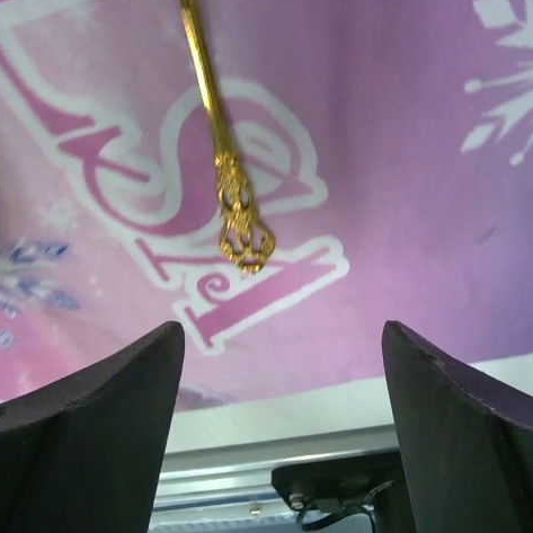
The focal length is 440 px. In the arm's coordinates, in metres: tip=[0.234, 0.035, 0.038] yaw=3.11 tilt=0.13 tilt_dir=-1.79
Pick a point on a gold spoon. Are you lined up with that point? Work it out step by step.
Gold spoon: pixel (243, 227)
Spot straight below the gripper: (280, 263)
Offset right in the picture ≈ -0.014 m
Offset up in the picture ≈ 0.019 m
Picture right, in the arm's axes = (cos(yaw), sin(yaw)) = (cos(3.11), sin(3.11)) = (-1.000, 0.032)
Picture up, in the arm's axes = (-sin(yaw), cos(yaw)) = (-0.032, -1.000)
Move = offset right × picture right + offset up × picture up = -0.014 × (-1.000, 0.032) + 0.019 × (-0.032, -1.000) = (0.013, -0.019) m
Target = tip + move = (0.234, 0.035) + (0.013, -0.019) = (0.247, 0.016) m
Length of the move = √(0.013² + (-0.019)²) = 0.023 m
Lined up (within 0.02 m)? 0.023 ≥ 0.02, so no
